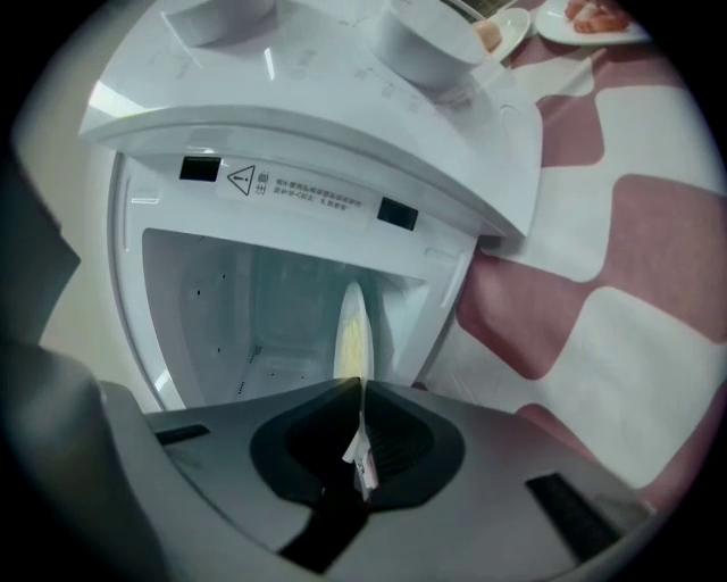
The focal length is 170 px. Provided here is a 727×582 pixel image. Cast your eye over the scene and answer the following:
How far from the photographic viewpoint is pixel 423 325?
117 mm

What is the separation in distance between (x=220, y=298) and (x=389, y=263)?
0.25 metres

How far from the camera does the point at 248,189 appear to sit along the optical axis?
61 mm

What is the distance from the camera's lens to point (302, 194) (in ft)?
0.23

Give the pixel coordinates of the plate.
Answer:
(354, 331)

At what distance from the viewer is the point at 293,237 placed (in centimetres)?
7.5

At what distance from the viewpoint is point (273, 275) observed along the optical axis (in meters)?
0.32

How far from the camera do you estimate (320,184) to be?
6.9 cm

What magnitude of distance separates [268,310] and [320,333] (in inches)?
5.17

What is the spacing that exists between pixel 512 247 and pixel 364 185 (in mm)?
105

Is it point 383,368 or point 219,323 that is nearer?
point 383,368

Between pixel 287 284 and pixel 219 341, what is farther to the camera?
pixel 287 284

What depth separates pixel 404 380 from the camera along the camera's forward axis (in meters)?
0.14

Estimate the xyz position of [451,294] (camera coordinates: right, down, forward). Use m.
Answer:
(0.065, 0.002, 0.113)

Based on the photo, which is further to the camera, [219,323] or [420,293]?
[219,323]

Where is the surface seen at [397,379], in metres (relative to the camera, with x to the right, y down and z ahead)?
(0.031, 0.074, 0.134)

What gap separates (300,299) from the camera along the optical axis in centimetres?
35.8

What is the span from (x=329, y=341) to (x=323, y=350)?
3.3 centimetres
